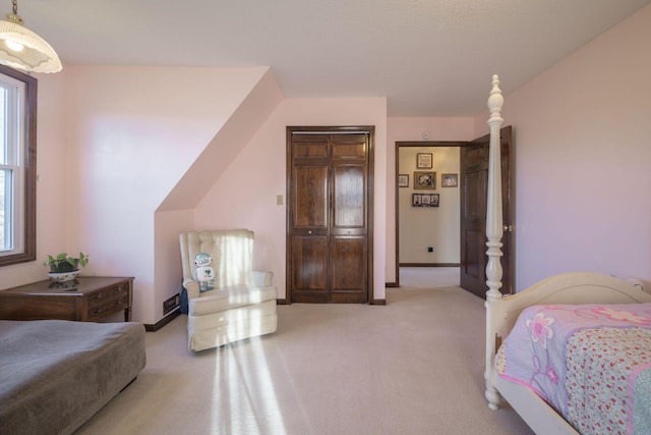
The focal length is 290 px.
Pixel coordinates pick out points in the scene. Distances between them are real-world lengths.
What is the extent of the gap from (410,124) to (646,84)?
8.59 feet

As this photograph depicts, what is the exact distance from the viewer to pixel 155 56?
8.73 ft

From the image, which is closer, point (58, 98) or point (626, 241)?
point (626, 241)

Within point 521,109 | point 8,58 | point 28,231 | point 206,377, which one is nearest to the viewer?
point 8,58

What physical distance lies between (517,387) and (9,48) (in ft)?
10.0

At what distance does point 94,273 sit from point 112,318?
18.4 inches

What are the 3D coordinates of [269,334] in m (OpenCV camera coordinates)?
(-0.53, 1.11, 2.78)

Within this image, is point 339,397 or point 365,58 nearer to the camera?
point 339,397

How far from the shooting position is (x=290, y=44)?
246 centimetres

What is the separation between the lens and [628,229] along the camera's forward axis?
2.15m

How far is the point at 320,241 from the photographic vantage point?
3686 mm

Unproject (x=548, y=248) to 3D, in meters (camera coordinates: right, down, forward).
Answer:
(2.20, 0.30, 2.89)

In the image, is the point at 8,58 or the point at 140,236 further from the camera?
the point at 140,236

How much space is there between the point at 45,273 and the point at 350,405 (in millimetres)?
2806

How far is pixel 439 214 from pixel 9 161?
634 centimetres

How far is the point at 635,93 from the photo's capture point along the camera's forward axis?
2098 mm

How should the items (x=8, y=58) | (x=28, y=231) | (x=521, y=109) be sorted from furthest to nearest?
(x=521, y=109) > (x=28, y=231) > (x=8, y=58)

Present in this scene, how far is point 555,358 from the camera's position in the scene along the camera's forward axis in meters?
1.31

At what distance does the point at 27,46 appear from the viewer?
1468mm

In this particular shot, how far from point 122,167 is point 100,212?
19.1 inches

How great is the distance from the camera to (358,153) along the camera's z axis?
3662 mm

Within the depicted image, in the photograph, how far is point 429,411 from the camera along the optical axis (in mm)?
1745

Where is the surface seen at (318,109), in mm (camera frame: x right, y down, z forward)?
(-83, -1357, 3703)
